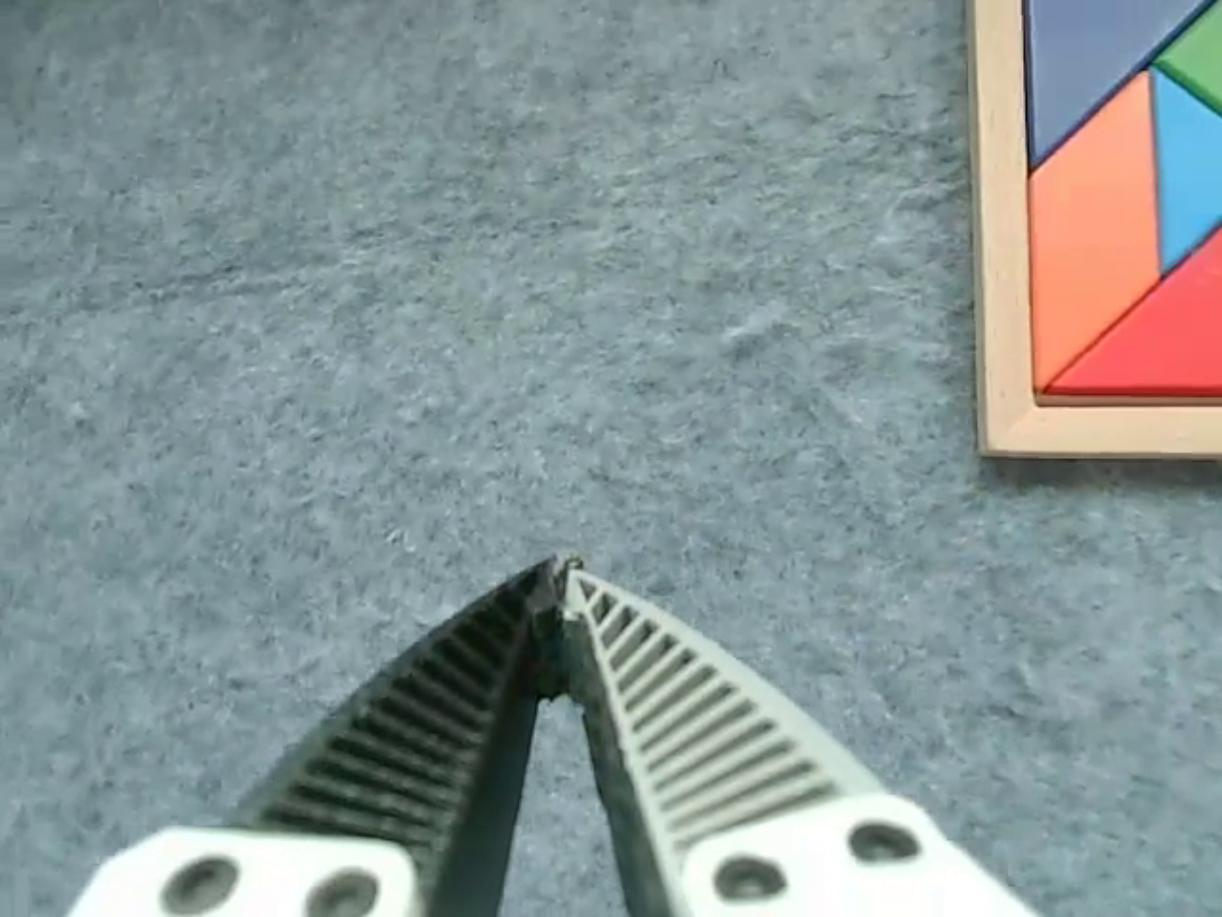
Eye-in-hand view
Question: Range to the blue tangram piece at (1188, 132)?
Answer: 0.183 meters

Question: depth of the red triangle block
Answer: 0.178 meters

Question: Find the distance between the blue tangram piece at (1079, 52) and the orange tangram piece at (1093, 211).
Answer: 0.037 meters

